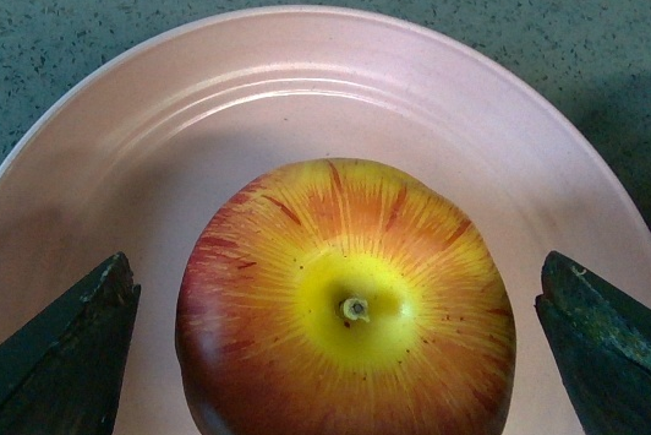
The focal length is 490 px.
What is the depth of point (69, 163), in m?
0.134
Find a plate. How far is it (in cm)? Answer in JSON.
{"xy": [129, 164], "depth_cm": 14.6}
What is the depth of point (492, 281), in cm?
9.0
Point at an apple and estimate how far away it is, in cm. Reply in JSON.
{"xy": [343, 308], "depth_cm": 8.3}
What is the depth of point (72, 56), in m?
0.171
